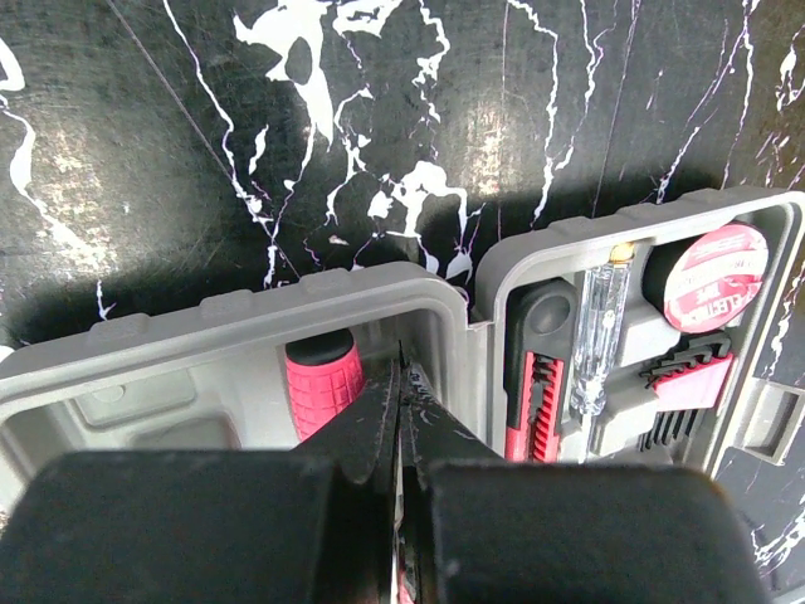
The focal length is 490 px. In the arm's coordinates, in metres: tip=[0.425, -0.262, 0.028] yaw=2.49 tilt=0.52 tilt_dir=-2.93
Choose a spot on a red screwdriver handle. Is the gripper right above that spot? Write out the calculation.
Red screwdriver handle: pixel (323, 380)
Where the gripper would land: (382, 345)
Error right in the image ≈ -0.025 m
Error up in the image ≈ 0.008 m, after correcting for the viewing angle (in raw pixels, the point is below the landing spot)
Image right, in the arm's axes = (cos(yaw), sin(yaw)) = (cos(2.49), sin(2.49)) = (-0.795, 0.606)
Image up, in the arm's axes = (-sin(yaw), cos(yaw)) = (-0.606, -0.795)
Move = error right · image right + error up · image up = -0.025 · (-0.795, 0.606) + 0.008 · (-0.606, -0.795) = (0.015, -0.022) m
Goal = tip + move = (0.425, -0.262) + (0.015, -0.022) = (0.440, -0.284) m
Length of the move = √(0.015² + (-0.022)²) = 0.027 m
Lined up (within 0.02 m)? 0.027 ≥ 0.02, so no
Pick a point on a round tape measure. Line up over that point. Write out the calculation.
Round tape measure: pixel (715, 277)
Where the gripper would land: (382, 345)
Error right in the image ≈ 0.113 m
Error up in the image ≈ 0.018 m
Image right, in the arm's axes = (cos(yaw), sin(yaw)) = (cos(2.49), sin(2.49)) = (-0.795, 0.606)
Image up, in the arm's axes = (-sin(yaw), cos(yaw)) = (-0.606, -0.795)
Move = error right · image right + error up · image up = 0.113 · (-0.795, 0.606) + 0.018 · (-0.606, -0.795) = (-0.101, 0.054) m
Goal = tip + move = (0.425, -0.262) + (-0.101, 0.054) = (0.324, -0.208) m
Length of the move = √((-0.101)² + 0.054²) = 0.115 m
Lined up before moving (within 0.02 m)? 0.115 ≥ 0.02, so no
